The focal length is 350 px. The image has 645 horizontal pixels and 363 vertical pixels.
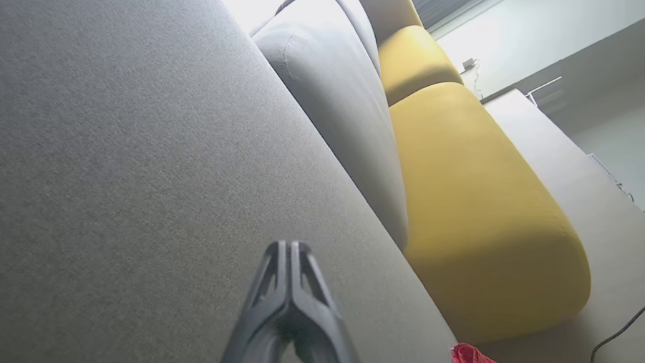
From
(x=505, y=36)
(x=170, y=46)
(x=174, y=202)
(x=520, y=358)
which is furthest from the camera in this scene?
(x=505, y=36)

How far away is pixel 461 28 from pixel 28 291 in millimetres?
3176

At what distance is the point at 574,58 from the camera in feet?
5.845

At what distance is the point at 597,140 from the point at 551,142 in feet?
1.178

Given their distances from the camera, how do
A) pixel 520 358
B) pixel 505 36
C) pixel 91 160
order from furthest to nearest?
pixel 505 36
pixel 520 358
pixel 91 160

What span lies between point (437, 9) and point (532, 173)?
2.805 meters

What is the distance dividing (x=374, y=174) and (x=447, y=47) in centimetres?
229.3

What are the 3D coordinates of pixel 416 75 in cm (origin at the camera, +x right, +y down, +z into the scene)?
(43.8, -50.2, 172.4)

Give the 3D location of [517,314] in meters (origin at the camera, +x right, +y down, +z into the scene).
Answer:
(0.455, 0.313, 0.847)

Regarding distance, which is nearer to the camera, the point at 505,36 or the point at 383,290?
the point at 383,290

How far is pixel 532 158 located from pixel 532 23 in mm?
1291

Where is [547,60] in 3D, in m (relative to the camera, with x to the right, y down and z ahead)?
(1.115, -0.603, 1.852)

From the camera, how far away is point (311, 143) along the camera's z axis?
431 millimetres

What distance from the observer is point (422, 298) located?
0.539 meters

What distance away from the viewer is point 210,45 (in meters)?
0.321

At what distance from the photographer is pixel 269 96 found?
387 mm

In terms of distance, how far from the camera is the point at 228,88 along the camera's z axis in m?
0.311

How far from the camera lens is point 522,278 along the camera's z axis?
80.6 centimetres

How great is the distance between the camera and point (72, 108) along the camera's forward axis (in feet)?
0.549

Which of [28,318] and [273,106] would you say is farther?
[273,106]

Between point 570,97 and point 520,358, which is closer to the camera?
point 520,358

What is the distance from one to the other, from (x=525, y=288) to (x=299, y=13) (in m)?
0.873

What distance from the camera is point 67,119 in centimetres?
16.3
